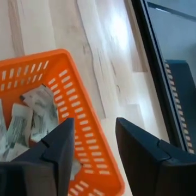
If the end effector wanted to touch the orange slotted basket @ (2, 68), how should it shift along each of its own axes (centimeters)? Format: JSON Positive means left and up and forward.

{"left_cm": 7.6, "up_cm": 2.6, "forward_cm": 4.9}

